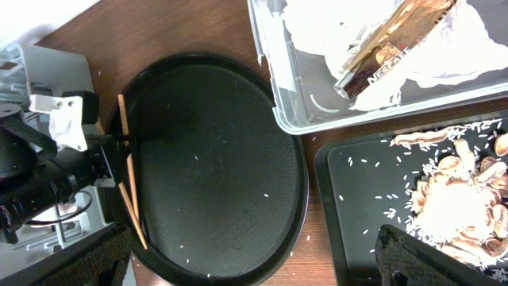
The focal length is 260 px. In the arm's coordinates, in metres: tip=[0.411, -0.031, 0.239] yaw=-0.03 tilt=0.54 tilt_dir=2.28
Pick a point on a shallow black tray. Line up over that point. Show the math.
Shallow black tray: pixel (359, 182)
Spot straight below the gripper: (326, 164)
Offset right in the image ≈ 0.038 m
Offset up in the image ≈ -0.019 m
Image right, in the arm's axes = (cos(yaw), sin(yaw)) = (cos(-0.03), sin(-0.03)) = (1.000, -0.030)
Image up, in the arm's axes = (-sin(yaw), cos(yaw)) = (0.030, 1.000)
Move = offset right · image right + offset up · image up = 0.038 · (1.000, -0.030) + (-0.019) · (0.030, 1.000) = (0.037, -0.020) m
Goal = tip + move = (0.411, -0.031) + (0.037, -0.020) = (0.448, -0.051) m
Length of the move = √(0.037² + (-0.020)²) = 0.042 m
Already lined up (within 0.02 m)? 0.042 ≥ 0.02, so no
